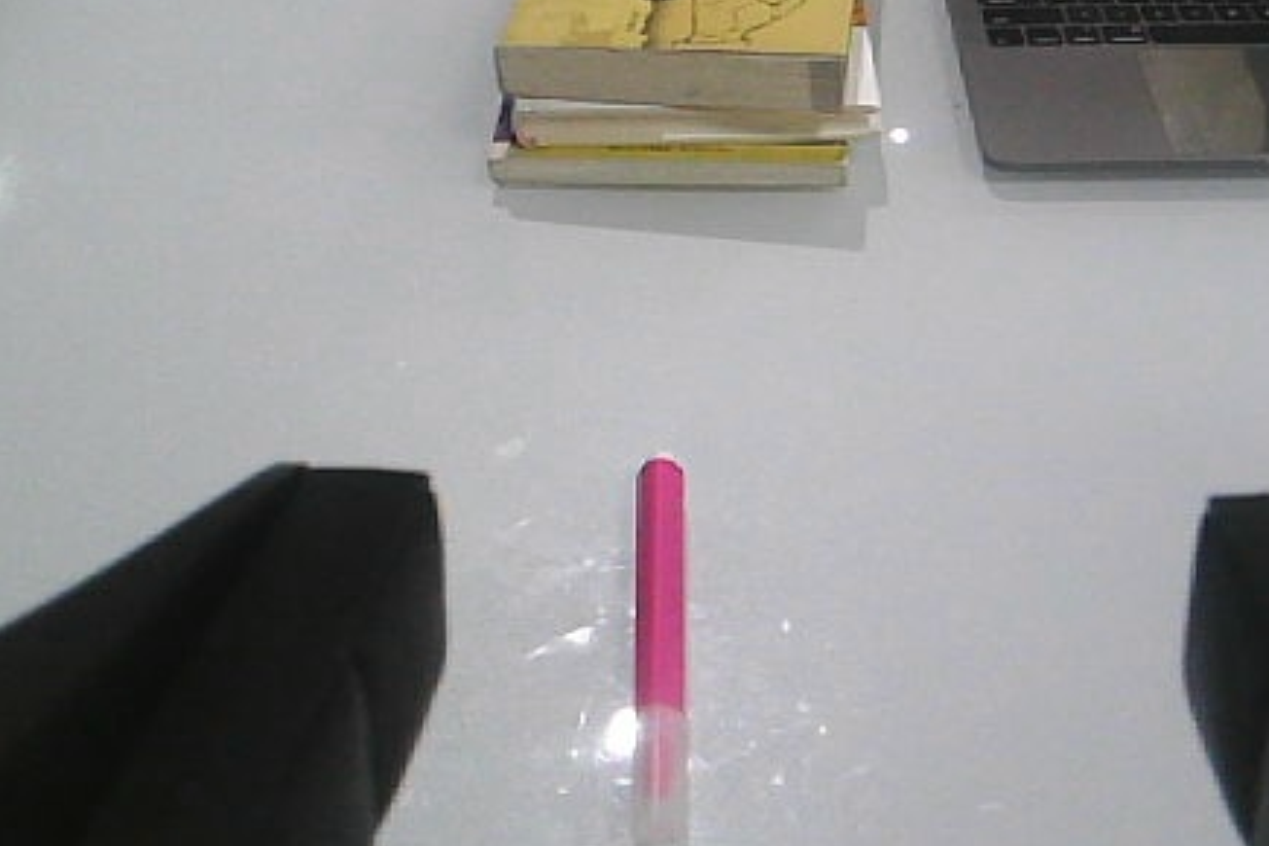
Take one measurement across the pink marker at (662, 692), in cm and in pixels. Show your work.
Physical size ≈ 12.5 cm
Edge pixels: (662, 456), (662, 844)
Apparent size = 844 − 456 = 388 px
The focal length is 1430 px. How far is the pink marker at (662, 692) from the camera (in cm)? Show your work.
Depth = focal length × physical size ÷ apparent size = 1430 × 12.5 ÷ 388 = 46.1 cm
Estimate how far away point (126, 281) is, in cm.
56.4
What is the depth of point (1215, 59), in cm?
69.3
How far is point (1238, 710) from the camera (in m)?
0.09
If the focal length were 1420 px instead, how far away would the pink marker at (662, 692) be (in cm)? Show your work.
Depth = focal length × physical size ÷ apparent size = 1420 × 12.5 ÷ 388 = 45.7 cm
